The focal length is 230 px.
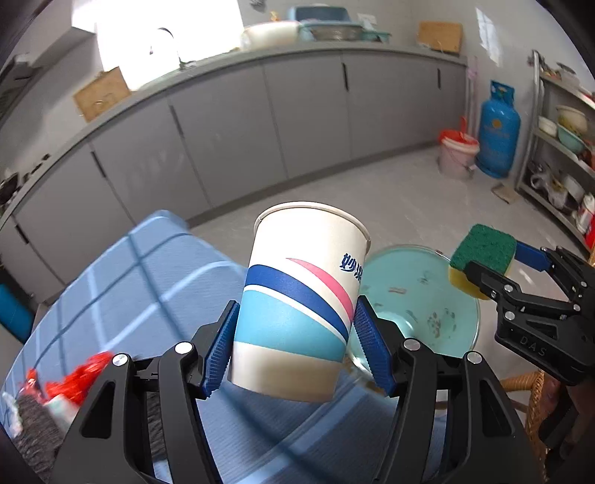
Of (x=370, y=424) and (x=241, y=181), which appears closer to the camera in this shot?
(x=370, y=424)

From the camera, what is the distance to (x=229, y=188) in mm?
1102

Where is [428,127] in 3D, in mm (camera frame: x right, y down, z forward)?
(955, -833, 1288)

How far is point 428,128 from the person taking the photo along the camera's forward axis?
1285 mm

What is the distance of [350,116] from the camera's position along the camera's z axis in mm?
1070

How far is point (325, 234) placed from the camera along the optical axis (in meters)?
0.10

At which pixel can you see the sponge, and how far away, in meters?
(482, 257), 0.146 meters

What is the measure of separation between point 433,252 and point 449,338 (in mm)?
154

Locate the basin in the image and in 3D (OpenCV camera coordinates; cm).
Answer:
[417,294], at (23.6, 9.7, 39.2)

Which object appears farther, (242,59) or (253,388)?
(242,59)

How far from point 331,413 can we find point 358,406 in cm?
2.0

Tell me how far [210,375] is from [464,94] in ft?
7.14

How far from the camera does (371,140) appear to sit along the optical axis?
1.21 m

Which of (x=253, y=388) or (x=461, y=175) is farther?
(x=461, y=175)

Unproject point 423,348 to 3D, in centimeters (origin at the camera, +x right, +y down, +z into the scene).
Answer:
(4.6, 3.7, 6.7)

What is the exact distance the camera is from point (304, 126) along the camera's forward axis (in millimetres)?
1031

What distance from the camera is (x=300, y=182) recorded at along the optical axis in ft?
4.08

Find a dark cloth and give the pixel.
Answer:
(37,429)

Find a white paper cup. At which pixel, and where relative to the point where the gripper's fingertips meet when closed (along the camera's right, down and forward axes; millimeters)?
(301, 298), offset (3, -14, -42)

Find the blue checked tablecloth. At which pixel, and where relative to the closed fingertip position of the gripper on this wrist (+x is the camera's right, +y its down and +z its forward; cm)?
(141, 290), offset (-19.9, 2.5, 11.5)

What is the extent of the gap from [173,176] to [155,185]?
100 millimetres

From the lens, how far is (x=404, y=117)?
1.18m
